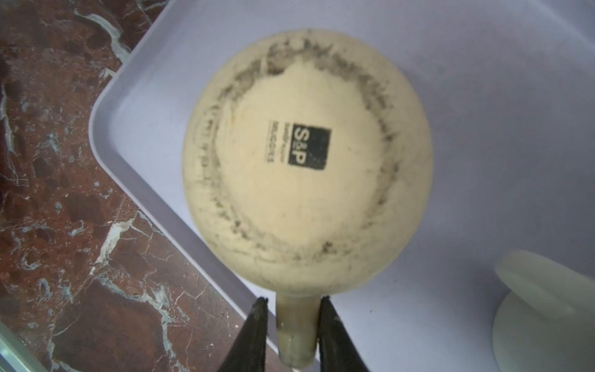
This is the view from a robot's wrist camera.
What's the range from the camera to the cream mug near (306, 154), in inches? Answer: 2.2 inches
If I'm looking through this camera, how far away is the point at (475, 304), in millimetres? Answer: 134 millimetres
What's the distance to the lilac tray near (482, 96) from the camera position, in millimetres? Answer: 135 millimetres
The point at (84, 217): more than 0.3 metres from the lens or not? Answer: no
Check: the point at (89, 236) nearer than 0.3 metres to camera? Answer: yes
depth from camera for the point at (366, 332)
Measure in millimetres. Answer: 140 millimetres
